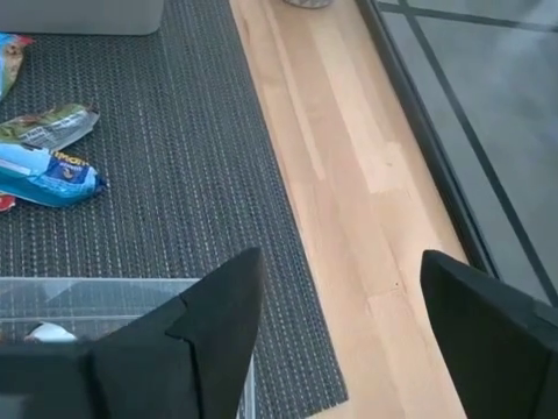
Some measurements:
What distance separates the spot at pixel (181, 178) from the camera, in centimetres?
around 36.4 cm
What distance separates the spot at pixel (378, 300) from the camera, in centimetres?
around 37.1 cm
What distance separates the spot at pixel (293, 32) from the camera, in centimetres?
around 49.7 cm
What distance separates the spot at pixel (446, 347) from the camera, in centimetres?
around 8.7 cm
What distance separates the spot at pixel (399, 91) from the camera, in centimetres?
around 50.0 cm
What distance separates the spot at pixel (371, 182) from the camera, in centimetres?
around 43.2 cm
